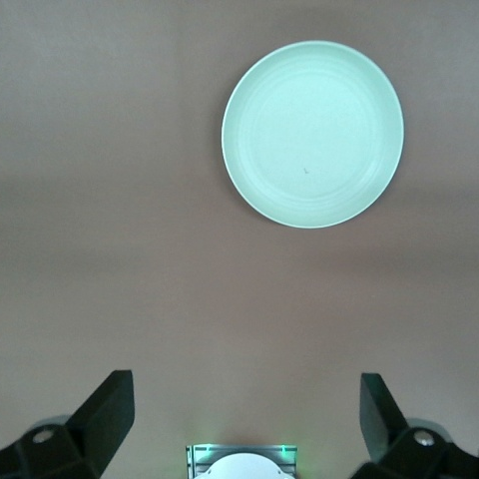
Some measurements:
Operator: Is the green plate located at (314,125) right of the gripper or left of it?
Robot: right
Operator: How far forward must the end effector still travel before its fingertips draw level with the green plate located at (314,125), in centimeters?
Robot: 34.6
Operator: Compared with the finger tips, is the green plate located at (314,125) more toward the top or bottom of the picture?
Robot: top
